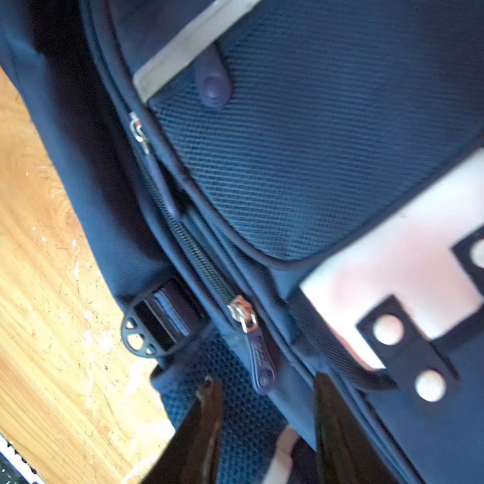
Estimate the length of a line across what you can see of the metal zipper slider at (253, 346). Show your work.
True span ≈ 5.0 cm
Opposite edges: (237, 295), (268, 391)
Span in the image = √((268 − 237)² + (391 − 295)²) = 101 px
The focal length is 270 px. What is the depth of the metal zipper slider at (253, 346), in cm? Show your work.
Distance from the camera = focal length × true span / span in the image = 270 × 5.0 / 101 = 13.4 cm
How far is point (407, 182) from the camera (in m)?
0.12
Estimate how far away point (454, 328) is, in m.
0.14
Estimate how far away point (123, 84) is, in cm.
11.4
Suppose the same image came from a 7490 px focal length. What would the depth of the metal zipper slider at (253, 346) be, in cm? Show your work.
Distance from the camera = focal length × true span / span in the image = 7490 × 5.0 / 101 = 370.8 cm
